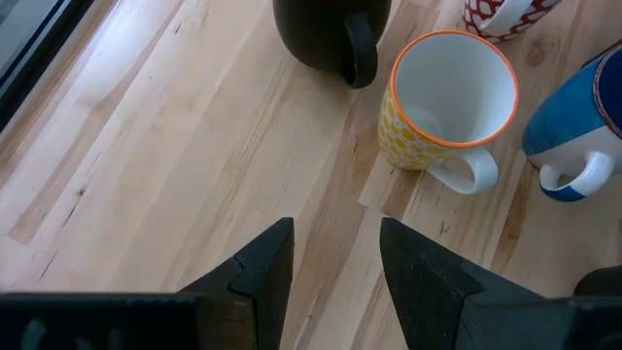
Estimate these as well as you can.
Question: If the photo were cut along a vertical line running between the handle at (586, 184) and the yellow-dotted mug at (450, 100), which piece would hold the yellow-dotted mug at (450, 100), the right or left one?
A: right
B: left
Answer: B

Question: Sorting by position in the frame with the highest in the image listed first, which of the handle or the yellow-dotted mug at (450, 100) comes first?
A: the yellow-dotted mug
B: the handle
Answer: A

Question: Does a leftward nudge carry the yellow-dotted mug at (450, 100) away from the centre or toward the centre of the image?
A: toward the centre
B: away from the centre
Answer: A

